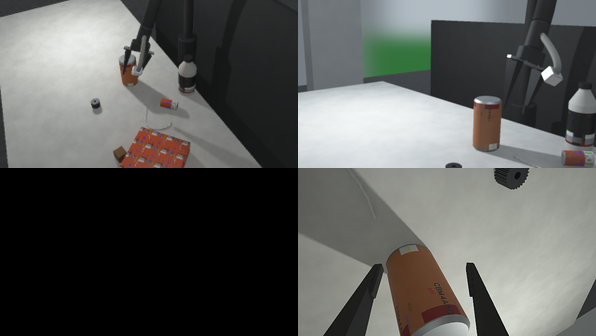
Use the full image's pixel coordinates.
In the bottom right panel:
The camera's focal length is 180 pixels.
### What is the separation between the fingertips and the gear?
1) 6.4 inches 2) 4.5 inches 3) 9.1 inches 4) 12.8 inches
1) 6.4 inches

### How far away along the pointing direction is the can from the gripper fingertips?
0.9 inches

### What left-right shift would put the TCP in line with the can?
0.3 inches to the left

